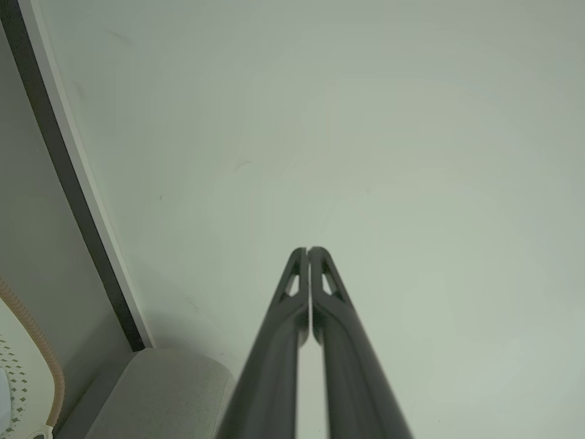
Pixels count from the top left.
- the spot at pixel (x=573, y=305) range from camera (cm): 66.7
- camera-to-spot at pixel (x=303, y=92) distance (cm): 51.0
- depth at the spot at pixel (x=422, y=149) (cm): 54.1
